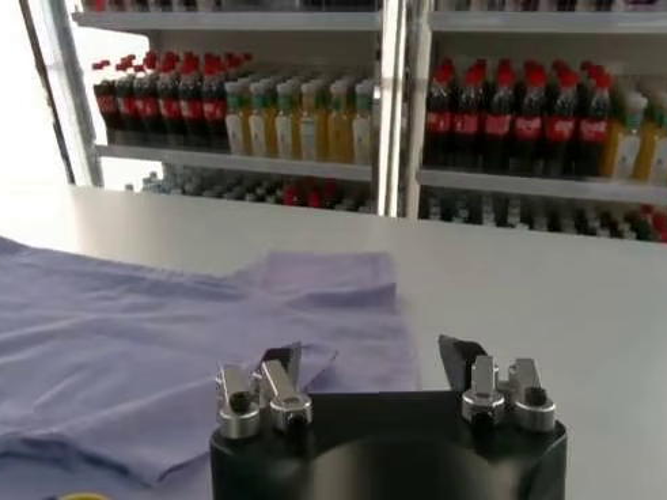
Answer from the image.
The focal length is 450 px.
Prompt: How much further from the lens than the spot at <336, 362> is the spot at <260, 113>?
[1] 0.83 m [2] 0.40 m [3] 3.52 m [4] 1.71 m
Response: 1

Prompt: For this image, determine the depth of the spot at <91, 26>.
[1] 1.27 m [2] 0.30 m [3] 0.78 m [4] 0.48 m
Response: 1

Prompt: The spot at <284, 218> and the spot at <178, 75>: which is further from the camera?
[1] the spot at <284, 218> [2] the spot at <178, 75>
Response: 2

